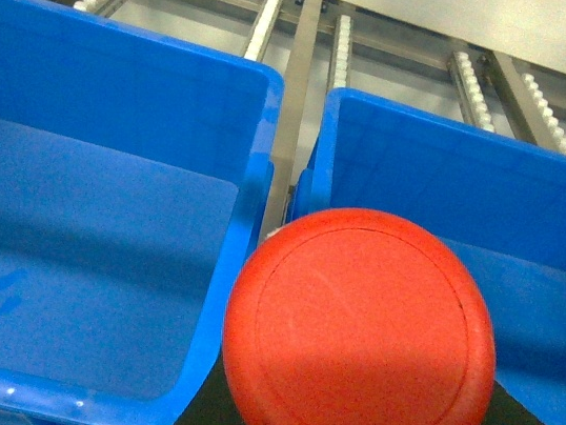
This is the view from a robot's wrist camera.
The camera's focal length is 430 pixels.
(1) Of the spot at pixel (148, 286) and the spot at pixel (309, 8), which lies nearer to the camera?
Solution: spot at pixel (148, 286)
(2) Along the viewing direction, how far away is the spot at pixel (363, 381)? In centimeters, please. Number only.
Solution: 6.1
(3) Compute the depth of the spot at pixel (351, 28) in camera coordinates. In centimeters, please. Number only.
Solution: 93.7
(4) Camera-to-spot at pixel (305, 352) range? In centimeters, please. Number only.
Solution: 6.2
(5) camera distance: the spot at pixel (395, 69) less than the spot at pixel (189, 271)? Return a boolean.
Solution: False
